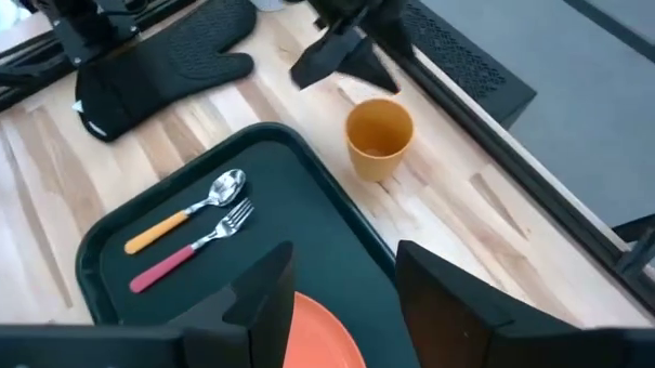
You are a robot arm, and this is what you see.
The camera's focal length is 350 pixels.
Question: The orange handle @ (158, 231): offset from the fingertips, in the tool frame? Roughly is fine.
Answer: 229 mm to the left, 160 mm down, 352 mm forward

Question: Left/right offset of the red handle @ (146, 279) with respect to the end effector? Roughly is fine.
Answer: 235 mm to the left

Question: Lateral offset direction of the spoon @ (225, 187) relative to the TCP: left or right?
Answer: left

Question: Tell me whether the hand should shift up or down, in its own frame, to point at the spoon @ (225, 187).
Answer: down

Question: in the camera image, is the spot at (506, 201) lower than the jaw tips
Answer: no

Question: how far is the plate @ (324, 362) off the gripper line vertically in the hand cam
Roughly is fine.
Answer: 275 mm down

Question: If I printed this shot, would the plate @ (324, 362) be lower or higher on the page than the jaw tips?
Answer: lower

